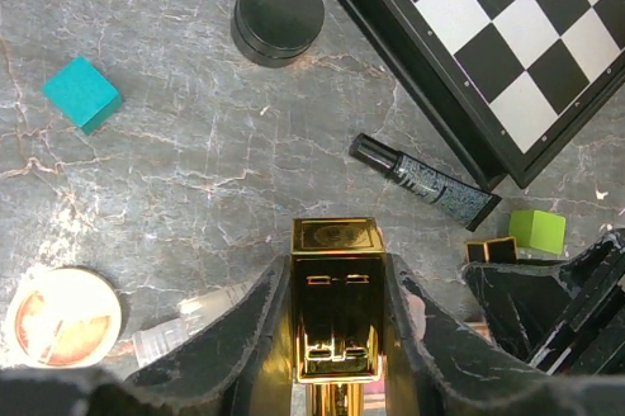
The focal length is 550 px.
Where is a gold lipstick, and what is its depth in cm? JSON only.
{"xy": [337, 315], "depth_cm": 13.4}
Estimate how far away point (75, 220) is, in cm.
27.3
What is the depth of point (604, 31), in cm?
34.9
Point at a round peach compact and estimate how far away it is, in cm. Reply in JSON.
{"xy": [65, 317], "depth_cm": 25.6}
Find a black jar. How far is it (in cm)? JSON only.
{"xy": [277, 15], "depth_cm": 28.2}
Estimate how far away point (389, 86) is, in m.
0.337
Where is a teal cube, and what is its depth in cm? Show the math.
Pixel: (83, 93)
Opposite edges: (64, 113), (101, 75)
Size in pixels = √((101 - 64)² + (113 - 75)²) = 53 px
Real size ≈ 2.5 cm
Distance = focal length × real size / size in pixels = 550 × 2.5 / 53 = 25.9 cm
